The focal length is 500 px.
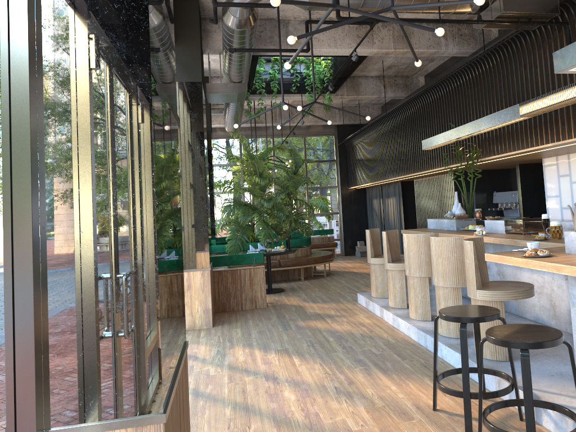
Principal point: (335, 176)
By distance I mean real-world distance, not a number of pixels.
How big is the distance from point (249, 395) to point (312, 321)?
257 cm

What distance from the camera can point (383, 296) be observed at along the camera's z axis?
7.09 metres

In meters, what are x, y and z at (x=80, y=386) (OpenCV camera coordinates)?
(-0.87, 0.72, 1.70)

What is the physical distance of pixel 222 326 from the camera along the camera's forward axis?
6.57 metres

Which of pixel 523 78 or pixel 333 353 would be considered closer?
pixel 333 353

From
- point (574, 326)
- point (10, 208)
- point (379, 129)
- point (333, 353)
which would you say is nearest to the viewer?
point (10, 208)

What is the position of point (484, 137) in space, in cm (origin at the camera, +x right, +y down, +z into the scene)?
(217, -56, 729)

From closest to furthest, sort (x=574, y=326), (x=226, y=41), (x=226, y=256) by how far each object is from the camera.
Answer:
(x=574, y=326) → (x=226, y=41) → (x=226, y=256)

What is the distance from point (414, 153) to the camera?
1005cm

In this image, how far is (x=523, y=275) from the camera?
5422 mm

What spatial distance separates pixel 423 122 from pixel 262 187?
394 cm

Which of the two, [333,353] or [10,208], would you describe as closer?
[10,208]

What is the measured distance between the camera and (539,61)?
596 cm

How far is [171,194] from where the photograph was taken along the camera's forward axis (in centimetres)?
232

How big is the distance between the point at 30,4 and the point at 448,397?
3.56m

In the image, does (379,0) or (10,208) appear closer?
(10,208)

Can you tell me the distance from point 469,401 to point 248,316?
4.52 metres

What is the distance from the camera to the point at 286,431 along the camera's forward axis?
3.32 meters

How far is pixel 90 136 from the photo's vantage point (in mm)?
1770

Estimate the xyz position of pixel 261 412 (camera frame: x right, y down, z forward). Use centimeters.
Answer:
(-54, 173, 367)

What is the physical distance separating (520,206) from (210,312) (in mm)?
5361

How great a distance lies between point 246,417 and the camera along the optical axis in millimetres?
3595

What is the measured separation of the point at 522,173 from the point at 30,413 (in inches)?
321
